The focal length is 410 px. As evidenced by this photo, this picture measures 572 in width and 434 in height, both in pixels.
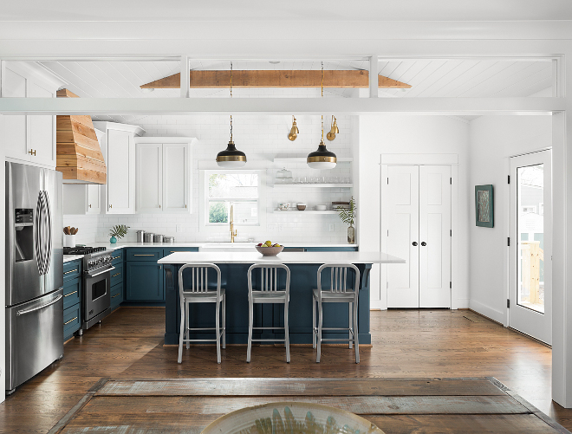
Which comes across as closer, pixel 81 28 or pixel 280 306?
pixel 81 28

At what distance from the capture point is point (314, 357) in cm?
400

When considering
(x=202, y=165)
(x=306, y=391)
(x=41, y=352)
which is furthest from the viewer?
(x=202, y=165)

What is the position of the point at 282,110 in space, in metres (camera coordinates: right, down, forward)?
(-0.02, -0.75, 2.88)

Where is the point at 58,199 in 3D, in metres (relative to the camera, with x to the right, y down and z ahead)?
(-2.11, -0.16, 3.80)

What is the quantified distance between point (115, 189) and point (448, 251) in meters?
5.08

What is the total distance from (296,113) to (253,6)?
753 millimetres

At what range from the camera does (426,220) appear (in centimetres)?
611

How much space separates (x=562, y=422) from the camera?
8.89 ft

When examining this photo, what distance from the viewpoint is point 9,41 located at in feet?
9.27

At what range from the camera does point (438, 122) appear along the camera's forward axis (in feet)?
20.0

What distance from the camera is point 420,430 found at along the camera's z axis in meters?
1.09

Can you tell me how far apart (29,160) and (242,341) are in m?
2.65

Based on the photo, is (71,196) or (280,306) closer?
(280,306)

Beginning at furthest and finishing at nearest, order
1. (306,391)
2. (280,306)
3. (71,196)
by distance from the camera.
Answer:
(71,196) → (280,306) → (306,391)

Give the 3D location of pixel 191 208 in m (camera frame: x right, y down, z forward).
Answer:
(-1.57, -0.14, 6.86)

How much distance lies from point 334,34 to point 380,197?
3580mm

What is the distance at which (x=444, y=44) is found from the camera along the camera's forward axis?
287cm

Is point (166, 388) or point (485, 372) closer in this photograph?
point (166, 388)

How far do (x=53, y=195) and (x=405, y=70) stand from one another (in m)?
4.17

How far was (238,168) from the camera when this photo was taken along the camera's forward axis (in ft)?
22.7

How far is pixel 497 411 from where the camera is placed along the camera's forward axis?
46.8 inches

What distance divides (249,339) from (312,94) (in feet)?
13.9
